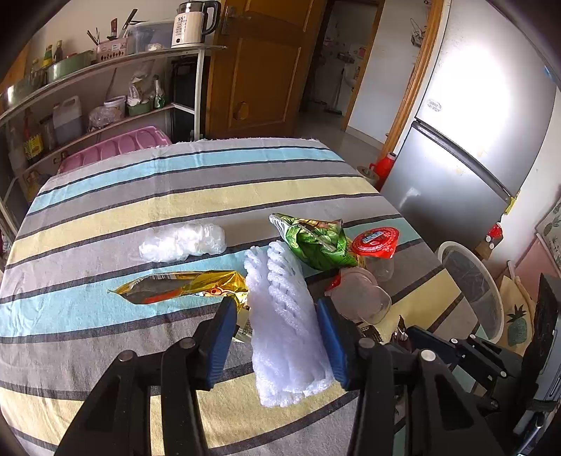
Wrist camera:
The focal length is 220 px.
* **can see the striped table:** Yes
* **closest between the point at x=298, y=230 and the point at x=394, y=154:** The point at x=298, y=230
